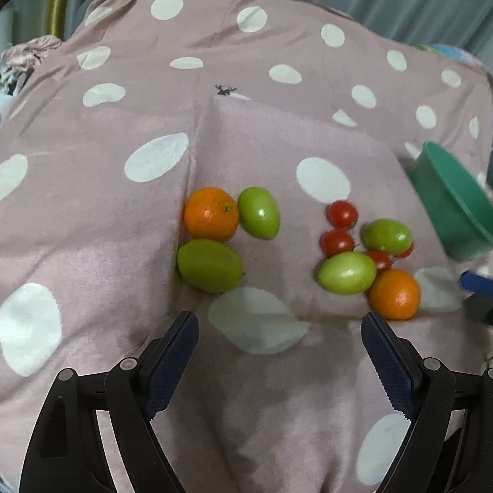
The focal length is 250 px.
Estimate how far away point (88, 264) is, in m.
0.135
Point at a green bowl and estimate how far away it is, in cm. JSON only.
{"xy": [465, 221], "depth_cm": 23.8}
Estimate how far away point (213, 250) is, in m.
0.156
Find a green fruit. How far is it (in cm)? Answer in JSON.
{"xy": [211, 267], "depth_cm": 15.1}
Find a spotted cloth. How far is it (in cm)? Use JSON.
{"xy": [182, 86], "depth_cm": 30.2}
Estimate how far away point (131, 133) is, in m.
0.214
